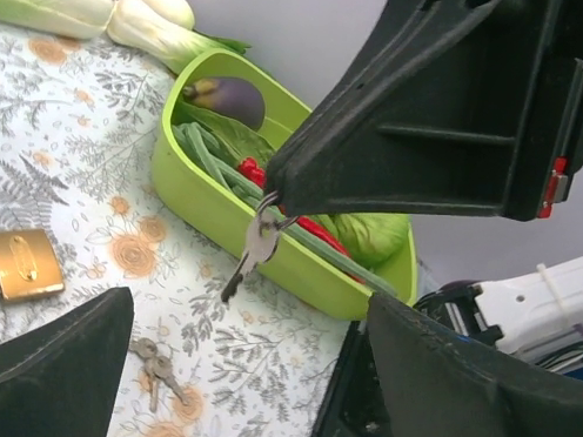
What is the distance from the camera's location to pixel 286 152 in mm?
125

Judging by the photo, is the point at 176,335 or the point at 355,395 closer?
the point at 176,335

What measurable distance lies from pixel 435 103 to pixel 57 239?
12.99 inches

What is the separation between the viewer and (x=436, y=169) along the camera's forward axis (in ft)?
0.500

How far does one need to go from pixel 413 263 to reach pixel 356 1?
0.362 m

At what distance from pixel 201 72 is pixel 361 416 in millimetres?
425

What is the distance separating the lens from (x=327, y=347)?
20.27 inches

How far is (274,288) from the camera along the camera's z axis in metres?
0.513

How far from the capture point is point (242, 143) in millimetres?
531

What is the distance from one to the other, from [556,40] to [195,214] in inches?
14.09

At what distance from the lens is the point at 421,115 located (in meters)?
0.143

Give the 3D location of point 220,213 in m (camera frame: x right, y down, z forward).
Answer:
(-0.069, -0.005, 0.441)

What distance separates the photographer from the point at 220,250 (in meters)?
0.490

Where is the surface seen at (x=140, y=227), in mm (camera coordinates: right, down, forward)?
(-146, 8, 436)

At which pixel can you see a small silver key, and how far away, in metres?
[260, 241], 0.132 metres

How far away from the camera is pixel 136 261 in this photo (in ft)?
1.343

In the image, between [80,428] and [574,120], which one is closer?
[80,428]
